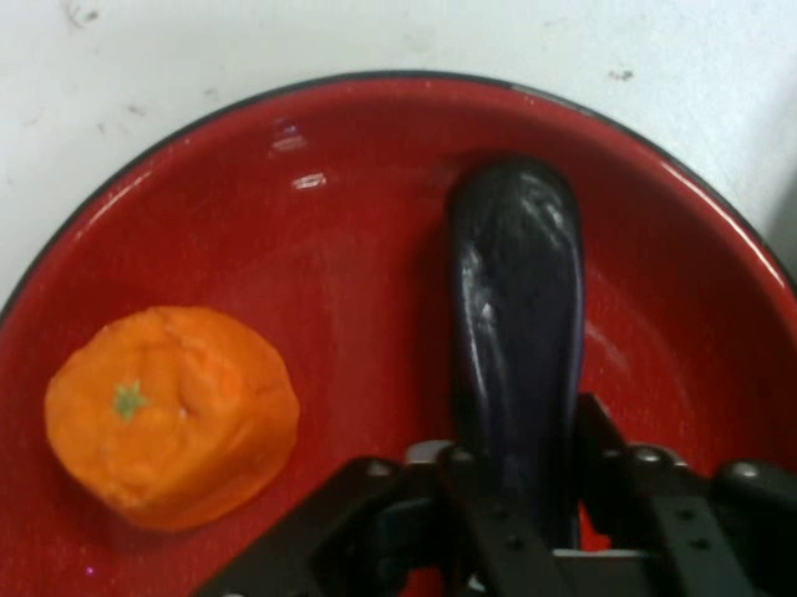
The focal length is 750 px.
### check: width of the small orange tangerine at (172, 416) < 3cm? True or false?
false

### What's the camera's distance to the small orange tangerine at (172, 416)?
From the viewpoint of this photo, the small orange tangerine at (172, 416) is 19.5cm away.

